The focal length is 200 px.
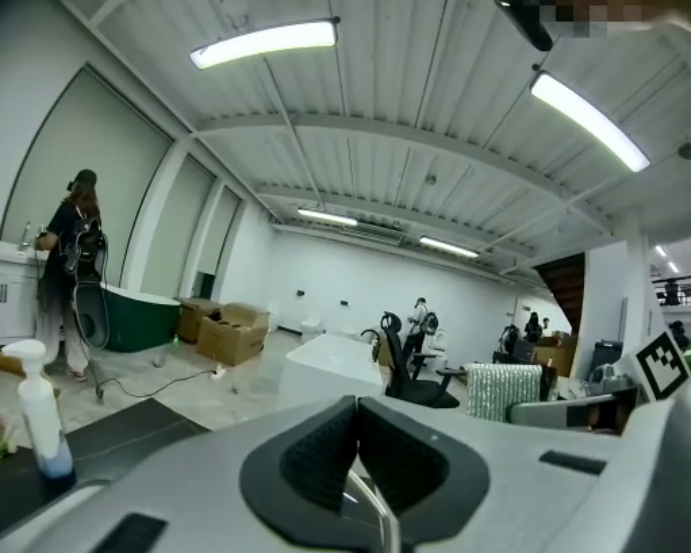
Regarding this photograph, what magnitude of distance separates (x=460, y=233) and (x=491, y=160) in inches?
73.88

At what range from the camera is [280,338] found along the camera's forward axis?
4077 mm

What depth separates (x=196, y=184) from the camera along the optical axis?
2.74 m

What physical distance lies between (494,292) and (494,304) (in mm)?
323

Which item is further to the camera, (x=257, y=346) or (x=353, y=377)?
(x=257, y=346)

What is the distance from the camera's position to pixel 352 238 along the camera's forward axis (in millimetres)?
4805

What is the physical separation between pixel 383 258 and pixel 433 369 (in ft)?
9.53

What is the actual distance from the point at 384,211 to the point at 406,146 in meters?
1.47

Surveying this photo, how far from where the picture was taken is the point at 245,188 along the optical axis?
3.74 meters

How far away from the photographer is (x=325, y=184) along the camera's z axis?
137.08 inches

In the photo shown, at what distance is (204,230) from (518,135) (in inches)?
169.36

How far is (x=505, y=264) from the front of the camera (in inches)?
164.88

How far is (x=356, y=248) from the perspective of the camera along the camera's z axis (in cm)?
505.7

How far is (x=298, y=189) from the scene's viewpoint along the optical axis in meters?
3.77

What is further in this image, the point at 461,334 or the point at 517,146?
the point at 461,334

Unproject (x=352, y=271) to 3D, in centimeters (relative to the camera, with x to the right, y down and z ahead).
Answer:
(16.2, -13.7, 496.5)

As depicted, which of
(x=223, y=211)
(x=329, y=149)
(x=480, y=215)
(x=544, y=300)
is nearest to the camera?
(x=329, y=149)

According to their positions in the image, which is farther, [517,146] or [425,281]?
[425,281]

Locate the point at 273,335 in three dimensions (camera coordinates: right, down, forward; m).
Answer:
(-1.559, 1.263, 4.147)

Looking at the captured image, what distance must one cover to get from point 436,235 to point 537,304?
357.2 cm

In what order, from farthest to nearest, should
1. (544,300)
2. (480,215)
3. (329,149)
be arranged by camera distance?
(544,300), (480,215), (329,149)

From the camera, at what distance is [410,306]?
185.45 inches

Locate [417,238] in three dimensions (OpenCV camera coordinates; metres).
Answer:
(1.631, -0.891, 4.494)
